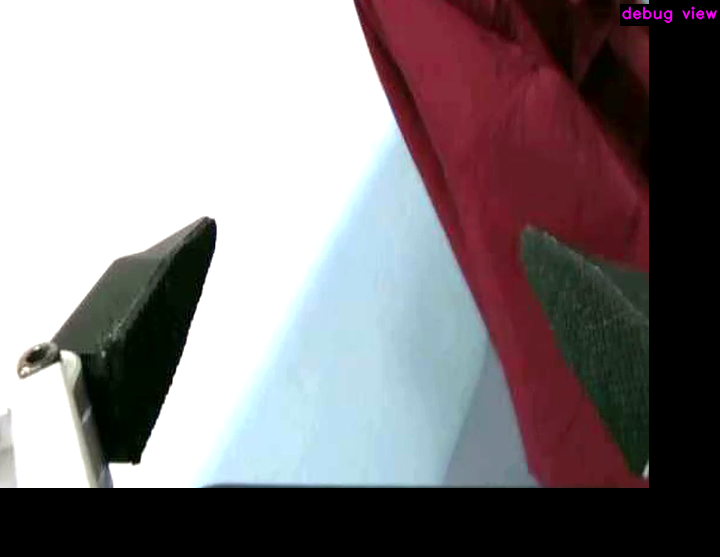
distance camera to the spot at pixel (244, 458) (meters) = 0.60
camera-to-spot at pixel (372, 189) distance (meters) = 0.70
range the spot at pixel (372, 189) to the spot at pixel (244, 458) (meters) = 0.39
